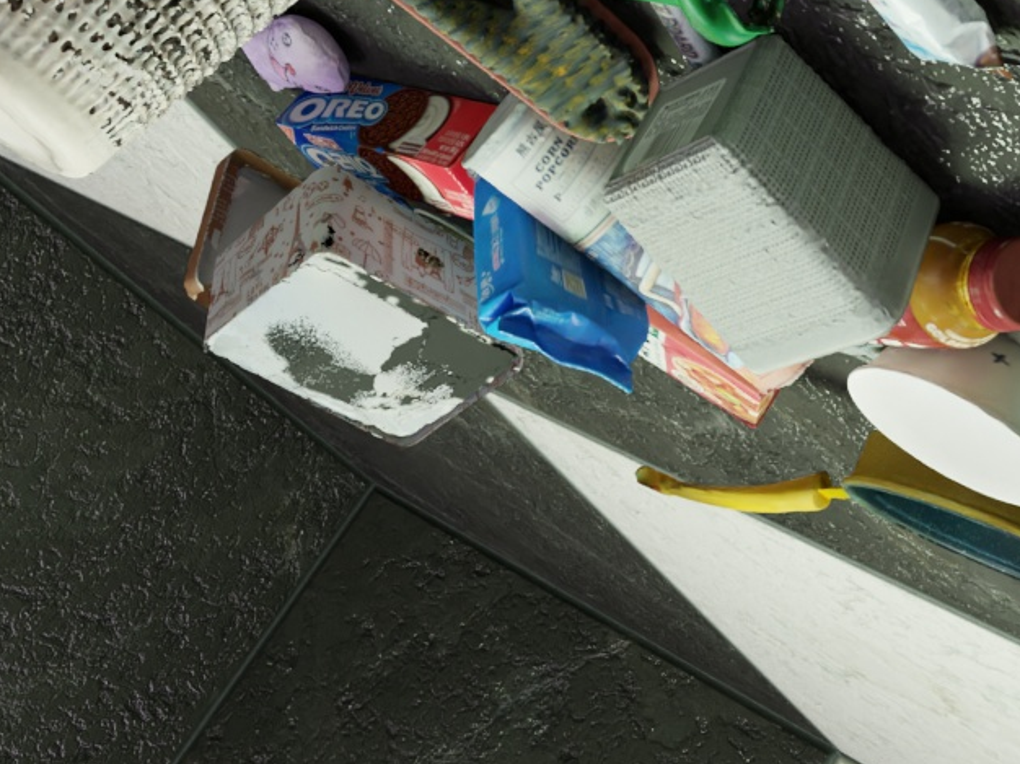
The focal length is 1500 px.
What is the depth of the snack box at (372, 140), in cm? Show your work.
Edge pixels: (276, 119), (463, 158)
Physical size parallel to the image plane ~ 12.5 cm
Apparent size = sqrt((463 - 276)**2 + (158 - 119)**2) = 191 px
Depth = focal length * physical size / apparent size = 1500 * 12.5 / 191 = 98.2 cm
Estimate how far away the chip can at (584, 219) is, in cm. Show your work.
Edge pixels: (482, 126), (805, 367)
Physical size parallel to the image plane ~ 22.1 cm
Apparent size = sqrt((805 - 482)**2 + (367 - 126)**2) = 403 px
Depth = focal length * physical size / apparent size = 1500 * 22.1 / 403 = 82.3 cm
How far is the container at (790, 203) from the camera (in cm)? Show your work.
Edge pixels: (660, 94), (891, 329)
Physical size parallel to the image plane ~ 14.4 cm
Apparent size = sqrt((891 - 660)**2 + (329 - 94)**2) = 330 px
Depth = focal length * physical size / apparent size = 1500 * 14.4 / 330 = 65.5 cm
